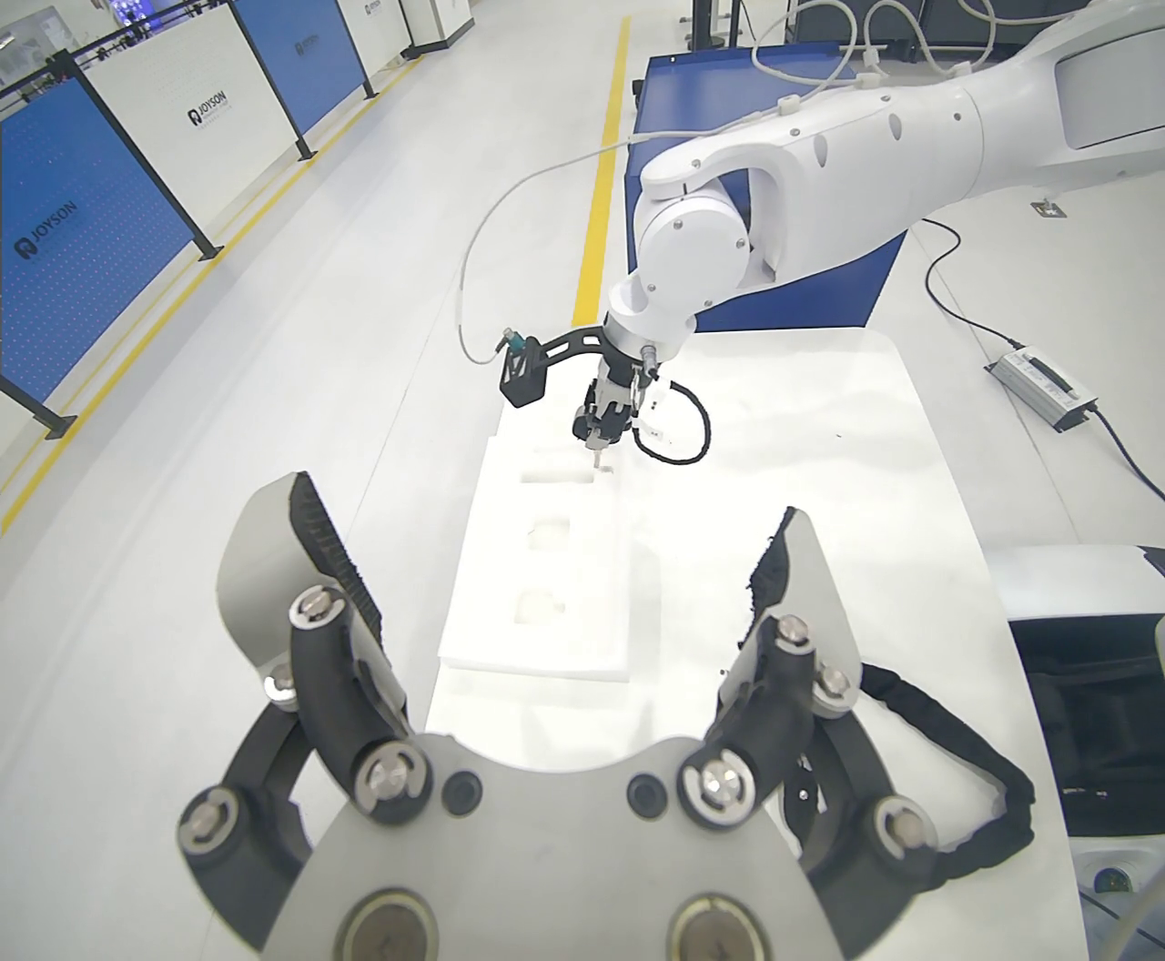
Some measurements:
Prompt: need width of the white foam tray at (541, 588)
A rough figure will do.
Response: about 195mm

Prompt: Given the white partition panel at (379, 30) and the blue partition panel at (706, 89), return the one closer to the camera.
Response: the blue partition panel

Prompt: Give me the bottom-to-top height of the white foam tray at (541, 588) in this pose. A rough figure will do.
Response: about 41mm

